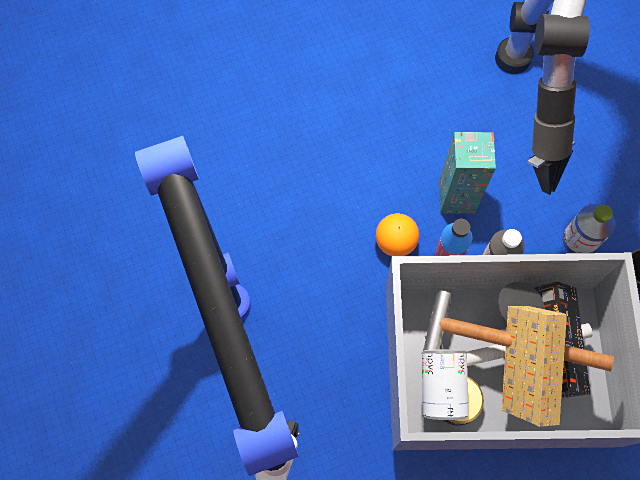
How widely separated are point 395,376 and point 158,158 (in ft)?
1.88

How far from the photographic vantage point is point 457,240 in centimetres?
130.1

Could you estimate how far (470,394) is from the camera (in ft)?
4.28

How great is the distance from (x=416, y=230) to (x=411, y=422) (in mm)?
347

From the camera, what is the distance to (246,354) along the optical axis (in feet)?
2.80

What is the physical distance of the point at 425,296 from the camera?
55.31 inches

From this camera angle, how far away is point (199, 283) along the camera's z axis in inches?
33.83

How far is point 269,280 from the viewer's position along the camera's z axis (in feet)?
4.67

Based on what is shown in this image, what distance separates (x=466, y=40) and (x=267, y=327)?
29.55 inches

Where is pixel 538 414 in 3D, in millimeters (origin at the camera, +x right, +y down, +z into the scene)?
(345, 275, 1180)

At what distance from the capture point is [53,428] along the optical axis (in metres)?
1.33

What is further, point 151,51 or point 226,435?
point 151,51

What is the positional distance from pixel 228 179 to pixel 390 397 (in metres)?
0.53

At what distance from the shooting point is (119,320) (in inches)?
55.19

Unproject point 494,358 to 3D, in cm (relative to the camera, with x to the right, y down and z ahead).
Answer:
(30.4, 20.6, 130.3)

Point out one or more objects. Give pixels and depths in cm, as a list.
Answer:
- hammer [495,335]: 125.5 cm
- box [534,365]: 119.2 cm

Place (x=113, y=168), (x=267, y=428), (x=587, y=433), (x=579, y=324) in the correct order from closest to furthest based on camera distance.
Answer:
(x=267, y=428) → (x=587, y=433) → (x=579, y=324) → (x=113, y=168)
